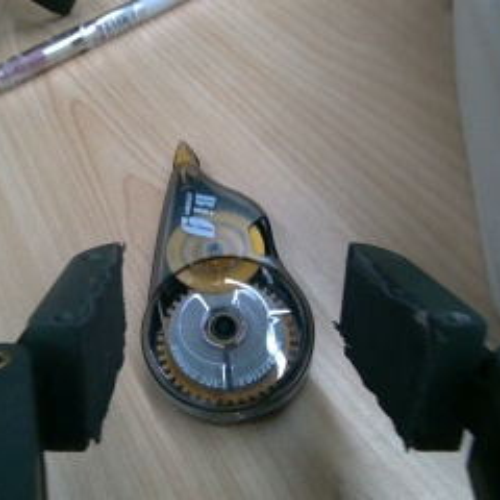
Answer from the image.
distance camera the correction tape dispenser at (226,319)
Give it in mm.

130 millimetres

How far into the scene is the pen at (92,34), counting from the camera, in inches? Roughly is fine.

9 inches

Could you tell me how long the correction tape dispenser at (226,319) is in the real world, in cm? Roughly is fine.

7 centimetres

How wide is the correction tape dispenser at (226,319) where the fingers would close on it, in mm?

46 millimetres

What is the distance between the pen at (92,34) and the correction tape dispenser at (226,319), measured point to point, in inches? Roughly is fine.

7 inches

